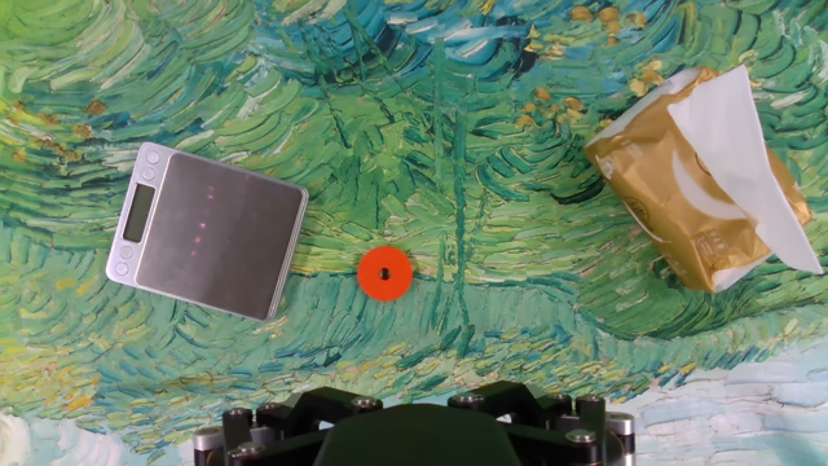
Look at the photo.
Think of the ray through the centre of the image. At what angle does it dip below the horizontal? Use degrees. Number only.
89
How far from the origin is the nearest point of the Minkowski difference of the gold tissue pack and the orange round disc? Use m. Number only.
0.147
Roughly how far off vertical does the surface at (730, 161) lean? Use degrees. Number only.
9
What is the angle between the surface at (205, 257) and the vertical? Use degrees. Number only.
89
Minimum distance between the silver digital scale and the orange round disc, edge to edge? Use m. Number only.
0.048
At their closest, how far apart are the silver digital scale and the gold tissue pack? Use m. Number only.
0.202
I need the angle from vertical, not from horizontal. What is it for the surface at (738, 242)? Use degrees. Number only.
62
